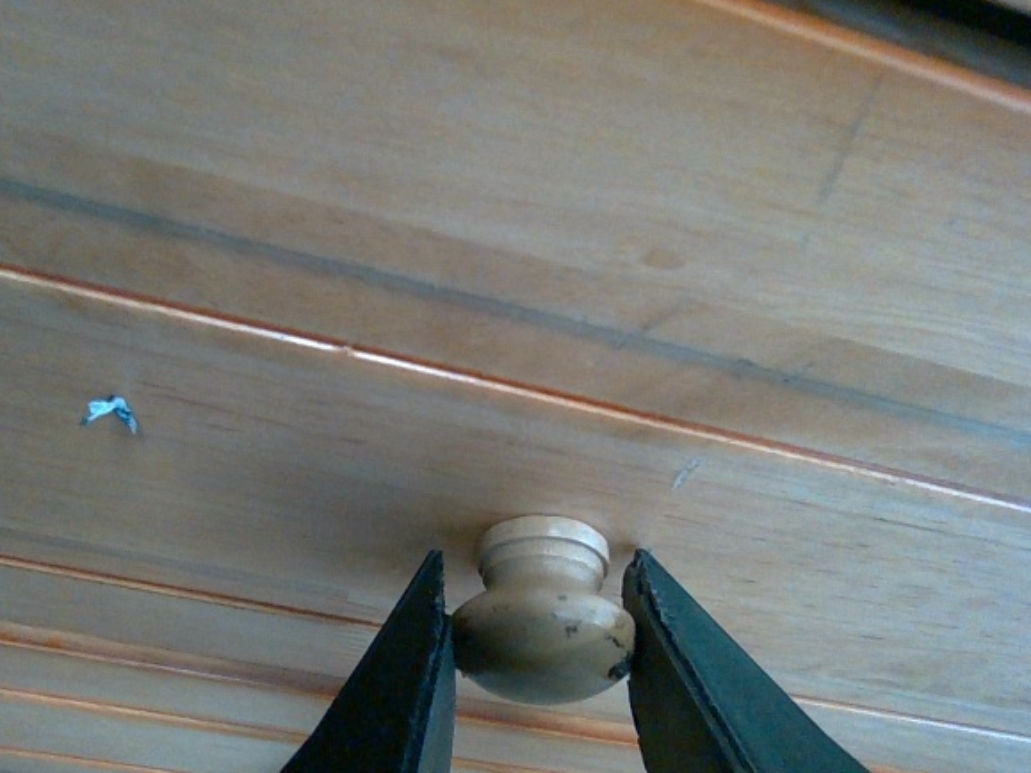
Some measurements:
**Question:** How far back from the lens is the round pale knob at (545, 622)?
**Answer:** 82 millimetres

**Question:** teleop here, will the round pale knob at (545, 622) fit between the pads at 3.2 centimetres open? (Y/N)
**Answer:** Y

